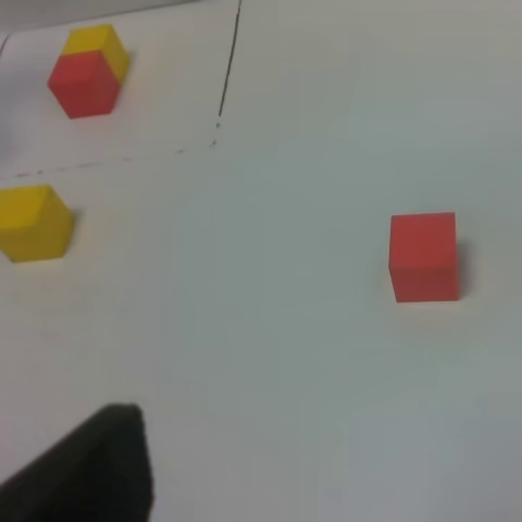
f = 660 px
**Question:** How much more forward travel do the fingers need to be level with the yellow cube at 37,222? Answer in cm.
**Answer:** 35.7 cm

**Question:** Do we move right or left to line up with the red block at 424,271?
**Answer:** right

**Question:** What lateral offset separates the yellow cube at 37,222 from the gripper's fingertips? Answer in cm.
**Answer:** 21.4 cm to the left

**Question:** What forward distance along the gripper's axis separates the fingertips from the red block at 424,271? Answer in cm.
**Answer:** 26.2 cm

